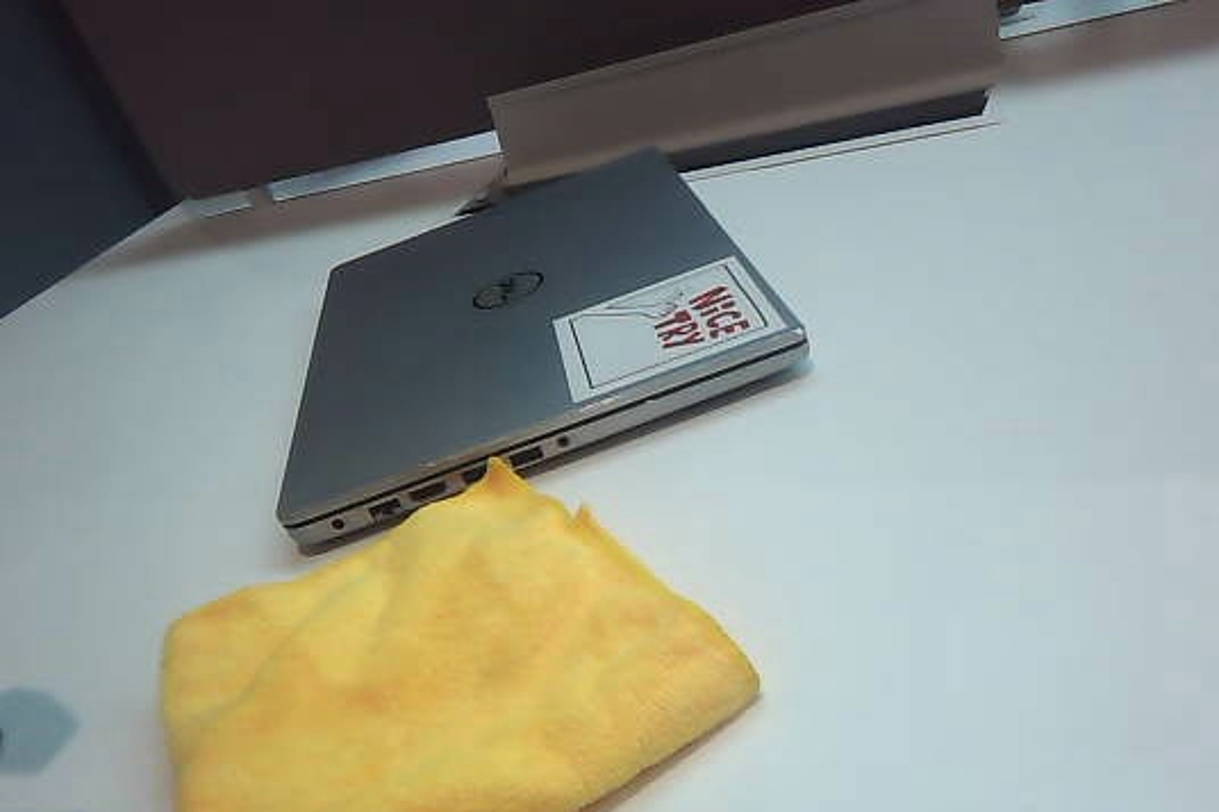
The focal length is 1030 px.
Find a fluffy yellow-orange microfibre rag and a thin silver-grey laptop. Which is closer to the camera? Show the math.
Fluffy yellow-orange microfibre rag: pixel (433, 719), depth ≈ 29.9 cm
Thin silver-grey laptop: pixel (506, 344), depth ≈ 49.4 cm
Depths: 29.9 < 49.4
Closer to the camera: fluffy yellow-orange microfibre rag
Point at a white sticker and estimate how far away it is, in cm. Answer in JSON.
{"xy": [678, 324], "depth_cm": 45.2}
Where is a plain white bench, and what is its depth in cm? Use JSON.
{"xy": [1038, 594], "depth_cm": 28.5}
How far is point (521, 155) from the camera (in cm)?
82.3
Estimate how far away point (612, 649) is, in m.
0.294
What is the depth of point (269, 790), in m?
0.276
